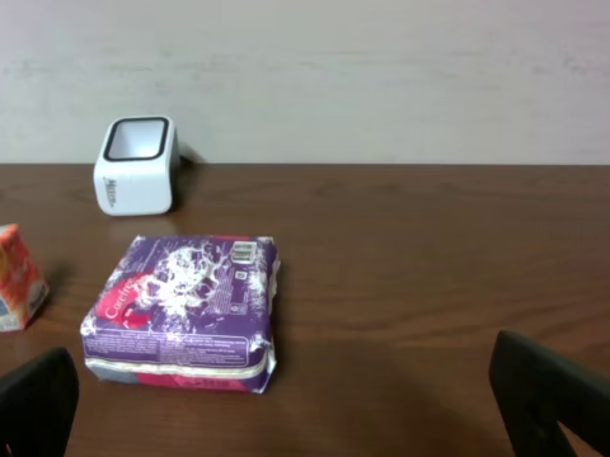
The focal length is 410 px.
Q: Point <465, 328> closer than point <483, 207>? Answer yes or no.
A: yes
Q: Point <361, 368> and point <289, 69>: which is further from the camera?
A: point <289, 69>
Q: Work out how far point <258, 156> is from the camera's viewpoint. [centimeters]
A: 60.0
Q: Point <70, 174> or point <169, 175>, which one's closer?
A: point <169, 175>
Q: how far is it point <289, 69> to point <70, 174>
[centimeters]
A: 35.0
